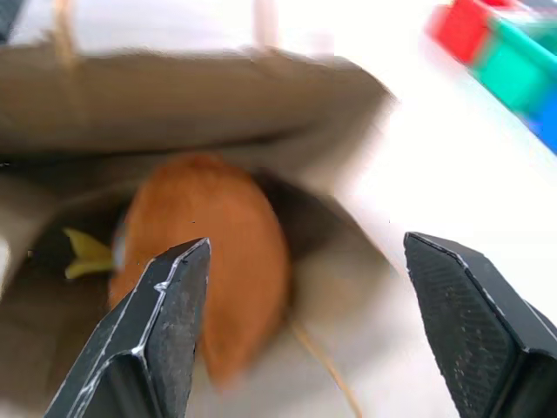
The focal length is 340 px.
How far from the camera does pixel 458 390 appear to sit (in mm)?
73

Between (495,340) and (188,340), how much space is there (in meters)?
0.06

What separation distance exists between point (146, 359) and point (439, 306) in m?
0.07

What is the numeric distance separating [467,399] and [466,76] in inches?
19.44

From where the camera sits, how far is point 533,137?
0.39 metres

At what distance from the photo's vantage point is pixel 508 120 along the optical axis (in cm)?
40.3

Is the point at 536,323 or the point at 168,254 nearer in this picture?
the point at 536,323

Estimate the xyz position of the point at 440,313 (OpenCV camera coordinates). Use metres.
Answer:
(0.039, 0.025, 0.080)

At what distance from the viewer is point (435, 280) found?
0.08 m

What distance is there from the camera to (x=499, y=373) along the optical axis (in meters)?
0.06

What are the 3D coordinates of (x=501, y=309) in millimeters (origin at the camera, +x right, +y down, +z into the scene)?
(41, 18, 61)

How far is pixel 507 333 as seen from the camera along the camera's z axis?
0.192 ft

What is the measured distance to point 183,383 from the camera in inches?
2.87

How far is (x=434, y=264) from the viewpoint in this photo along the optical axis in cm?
8.3

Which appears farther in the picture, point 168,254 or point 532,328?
point 168,254

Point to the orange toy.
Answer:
[240, 253]
